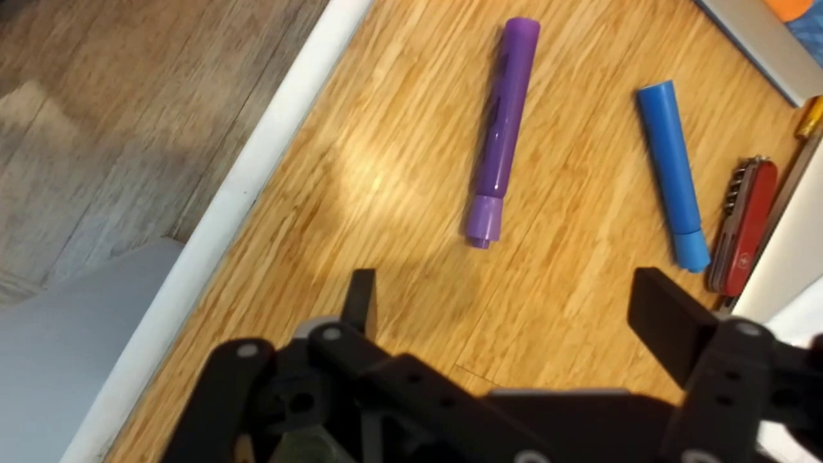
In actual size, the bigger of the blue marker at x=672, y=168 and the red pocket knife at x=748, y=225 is the blue marker.
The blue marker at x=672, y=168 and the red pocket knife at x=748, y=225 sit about seven centimetres from each other.
